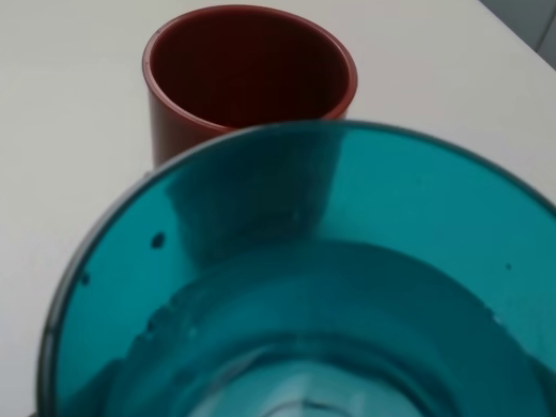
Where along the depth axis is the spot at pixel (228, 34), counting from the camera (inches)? 11.3 inches.
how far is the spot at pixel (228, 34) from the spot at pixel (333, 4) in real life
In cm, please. 17.6 centimeters.
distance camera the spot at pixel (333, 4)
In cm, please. 44.0 centimeters.
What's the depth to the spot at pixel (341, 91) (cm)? 26.2 centimeters.
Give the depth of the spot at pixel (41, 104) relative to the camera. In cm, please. 35.5 centimeters.
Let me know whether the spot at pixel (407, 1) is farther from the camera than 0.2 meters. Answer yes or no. Yes.
